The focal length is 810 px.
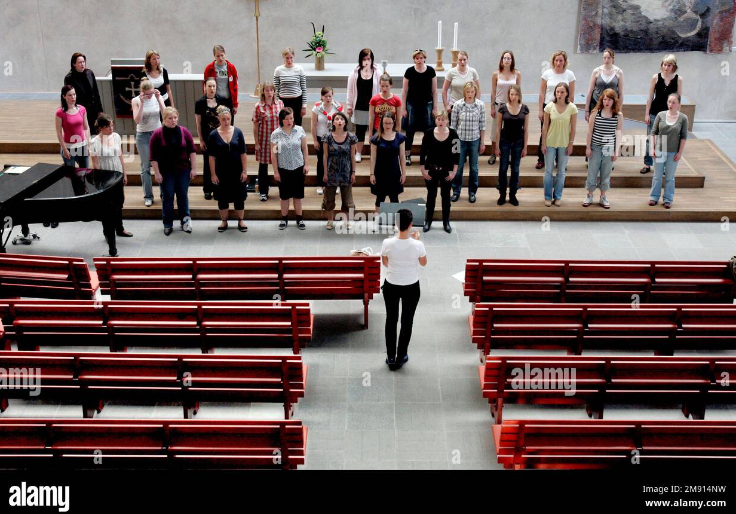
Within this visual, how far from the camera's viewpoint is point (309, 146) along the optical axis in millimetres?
11694

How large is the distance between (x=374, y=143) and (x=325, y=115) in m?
1.00

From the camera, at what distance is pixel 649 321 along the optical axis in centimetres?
673

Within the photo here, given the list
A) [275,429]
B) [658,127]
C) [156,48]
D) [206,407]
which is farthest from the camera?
[156,48]

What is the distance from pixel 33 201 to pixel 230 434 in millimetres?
4188

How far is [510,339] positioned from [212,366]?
2435 mm

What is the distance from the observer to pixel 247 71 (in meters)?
14.7

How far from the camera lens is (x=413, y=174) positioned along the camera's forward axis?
11.2m

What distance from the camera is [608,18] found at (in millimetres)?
14168

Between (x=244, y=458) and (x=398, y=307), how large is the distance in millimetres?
2013

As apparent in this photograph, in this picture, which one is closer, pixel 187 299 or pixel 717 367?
pixel 717 367

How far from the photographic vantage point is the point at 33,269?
759 centimetres

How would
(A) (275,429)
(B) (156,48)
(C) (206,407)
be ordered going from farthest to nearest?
(B) (156,48) → (C) (206,407) → (A) (275,429)

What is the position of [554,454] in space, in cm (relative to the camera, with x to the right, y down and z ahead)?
(122, 129, 532)

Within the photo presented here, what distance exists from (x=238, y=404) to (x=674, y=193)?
23.5 ft

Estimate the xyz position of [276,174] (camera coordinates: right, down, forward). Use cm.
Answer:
(-107, -97, 956)

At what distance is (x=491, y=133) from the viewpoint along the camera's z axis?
1095 cm

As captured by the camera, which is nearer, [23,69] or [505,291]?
[505,291]

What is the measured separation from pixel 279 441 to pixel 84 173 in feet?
16.3

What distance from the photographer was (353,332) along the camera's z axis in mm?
7617

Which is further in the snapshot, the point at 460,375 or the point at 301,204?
the point at 301,204

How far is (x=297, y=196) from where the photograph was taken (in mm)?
9847

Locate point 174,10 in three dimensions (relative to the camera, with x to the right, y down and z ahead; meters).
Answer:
(-3.42, -4.34, 14.29)
